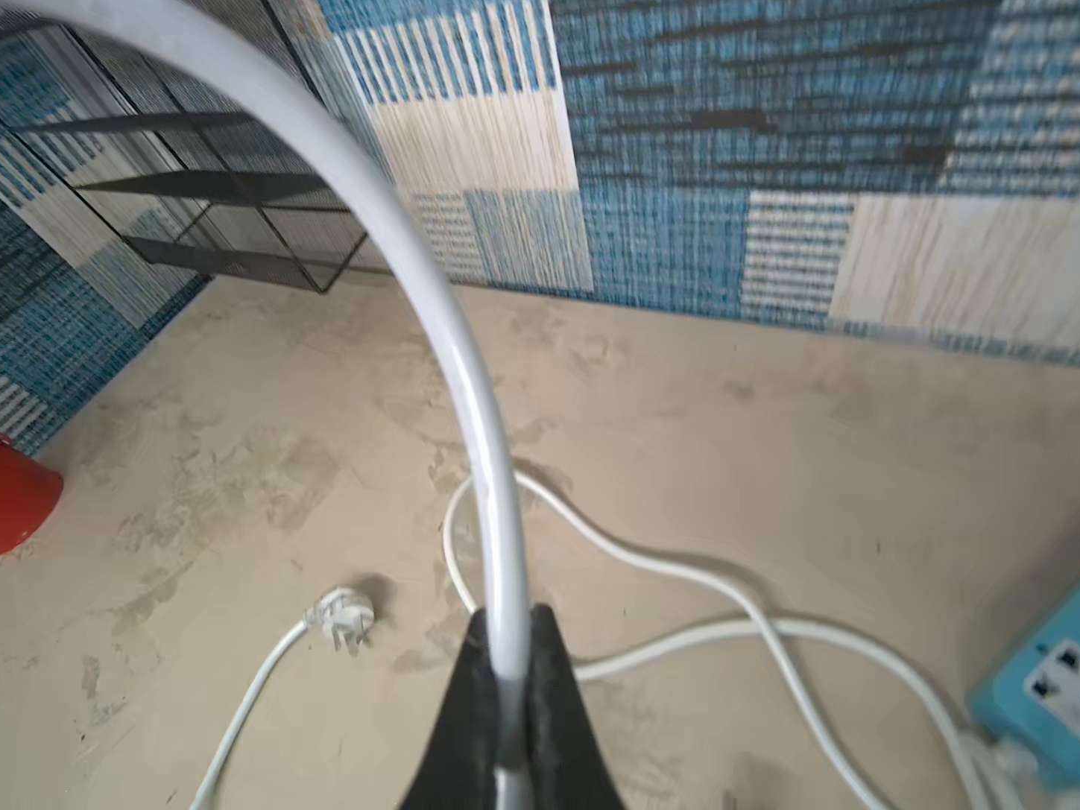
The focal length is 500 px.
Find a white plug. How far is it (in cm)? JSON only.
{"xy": [340, 612], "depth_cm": 34.8}
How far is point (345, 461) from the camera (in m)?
0.469
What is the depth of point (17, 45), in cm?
59.3
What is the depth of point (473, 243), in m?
0.563
